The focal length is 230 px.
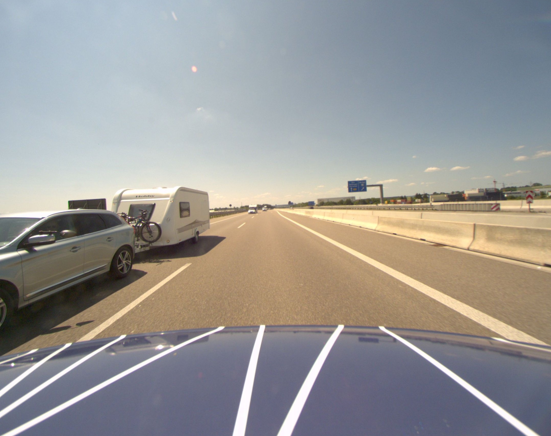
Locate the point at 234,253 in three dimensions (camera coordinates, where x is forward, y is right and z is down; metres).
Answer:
(8.50, -1.53, 1.30)

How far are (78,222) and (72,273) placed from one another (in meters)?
1.07

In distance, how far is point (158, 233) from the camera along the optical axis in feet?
24.2

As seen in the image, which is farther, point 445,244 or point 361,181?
point 361,181

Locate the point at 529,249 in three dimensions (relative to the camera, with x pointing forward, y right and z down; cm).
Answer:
(584, 595, 72)

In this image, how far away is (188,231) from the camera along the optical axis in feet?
30.5

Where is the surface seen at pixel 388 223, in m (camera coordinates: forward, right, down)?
(12.23, 5.72, 0.29)

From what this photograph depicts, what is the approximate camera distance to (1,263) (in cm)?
289

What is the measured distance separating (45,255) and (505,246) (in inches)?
392

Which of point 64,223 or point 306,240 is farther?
point 306,240

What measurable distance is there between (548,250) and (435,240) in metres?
3.37

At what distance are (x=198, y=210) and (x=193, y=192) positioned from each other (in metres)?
1.09

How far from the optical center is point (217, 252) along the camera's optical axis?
29.0 ft

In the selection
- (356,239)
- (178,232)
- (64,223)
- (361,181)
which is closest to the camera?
(64,223)

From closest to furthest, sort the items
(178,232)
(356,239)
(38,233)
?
(38,233) → (178,232) → (356,239)

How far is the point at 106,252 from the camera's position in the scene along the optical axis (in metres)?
4.77

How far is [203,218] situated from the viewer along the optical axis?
11.8 metres

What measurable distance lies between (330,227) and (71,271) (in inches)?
608

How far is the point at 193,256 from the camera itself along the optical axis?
27.1 ft

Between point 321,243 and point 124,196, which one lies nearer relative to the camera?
point 124,196

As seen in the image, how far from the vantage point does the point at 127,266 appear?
5.53 meters

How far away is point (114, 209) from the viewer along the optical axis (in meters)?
7.95

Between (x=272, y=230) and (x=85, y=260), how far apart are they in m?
12.6
